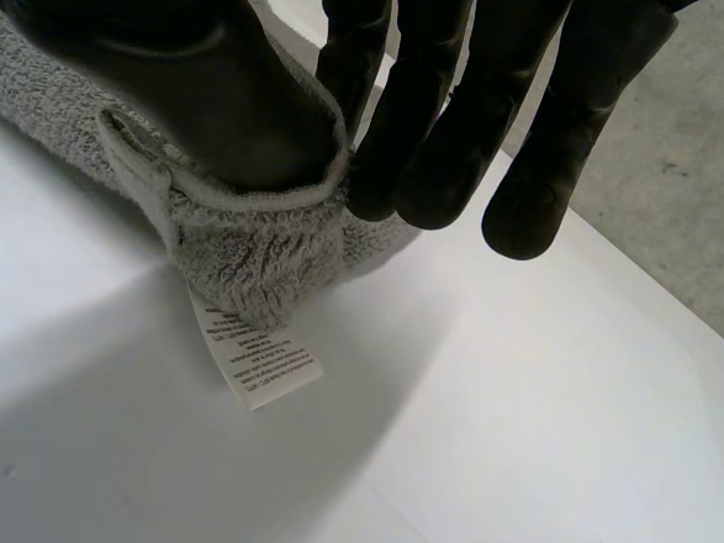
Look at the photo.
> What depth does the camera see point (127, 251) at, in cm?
16.3 cm
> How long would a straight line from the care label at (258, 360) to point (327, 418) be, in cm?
3.0 cm
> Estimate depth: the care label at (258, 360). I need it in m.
0.161 m
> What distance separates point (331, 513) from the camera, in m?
0.140 m
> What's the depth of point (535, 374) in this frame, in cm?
25.4 cm
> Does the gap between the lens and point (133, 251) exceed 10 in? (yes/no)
no
